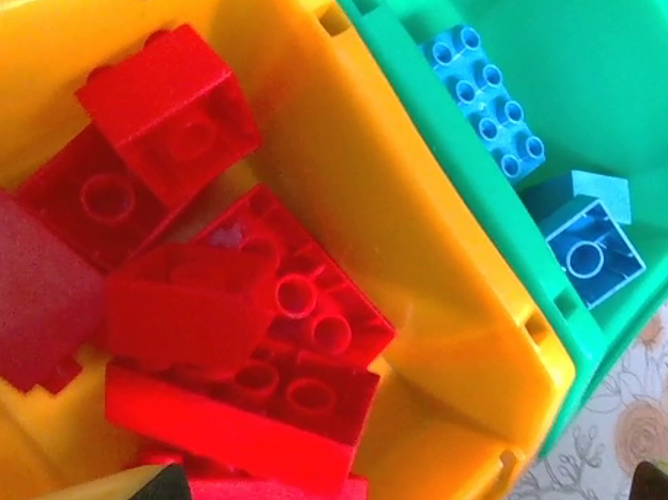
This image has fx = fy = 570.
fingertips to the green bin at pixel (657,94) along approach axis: 14.1 cm.
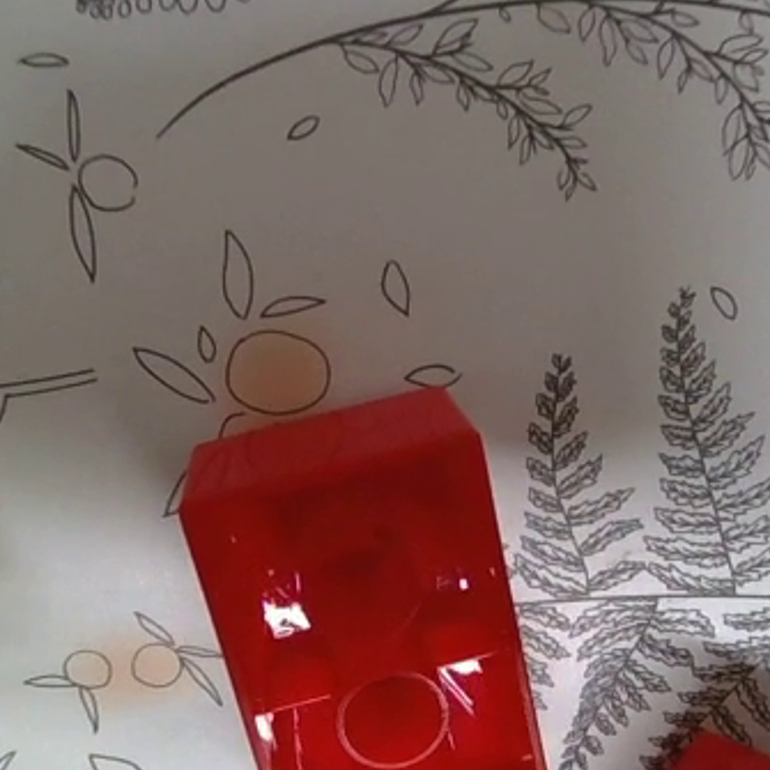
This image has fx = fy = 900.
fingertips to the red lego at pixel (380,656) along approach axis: 0.5 cm.
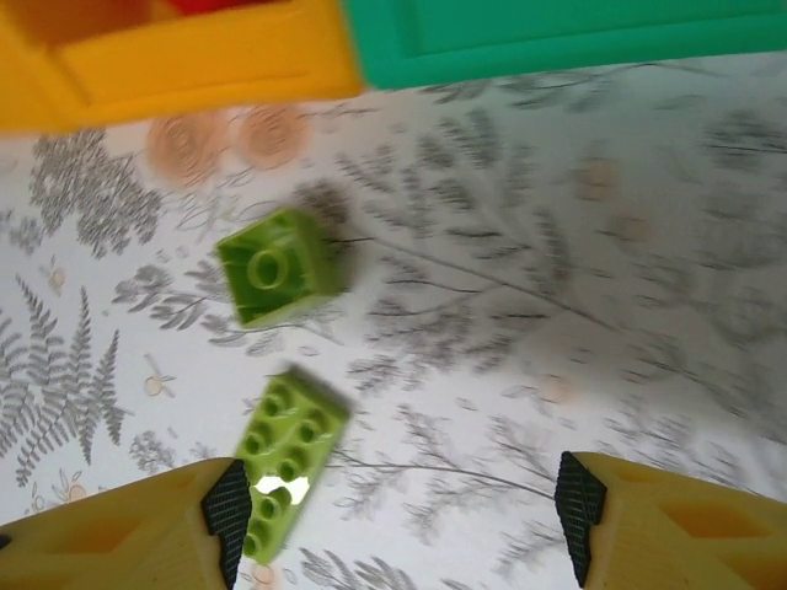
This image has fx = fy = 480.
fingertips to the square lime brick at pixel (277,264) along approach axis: 8.4 cm.
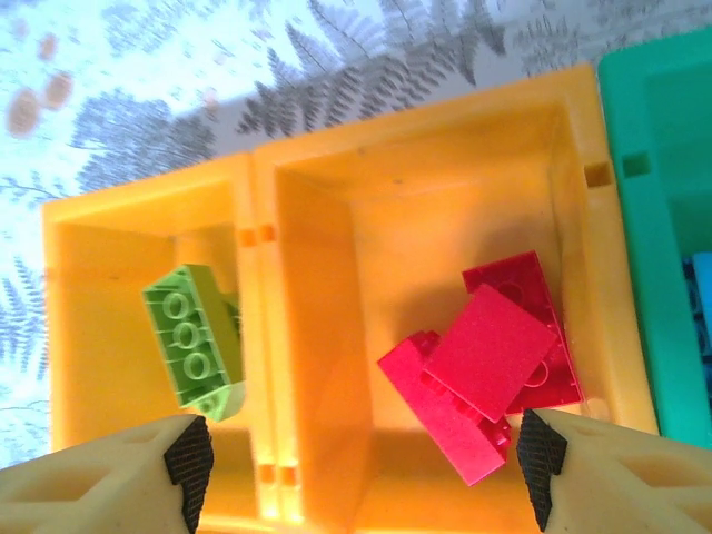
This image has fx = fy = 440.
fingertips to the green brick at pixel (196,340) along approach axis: 10.7 cm.
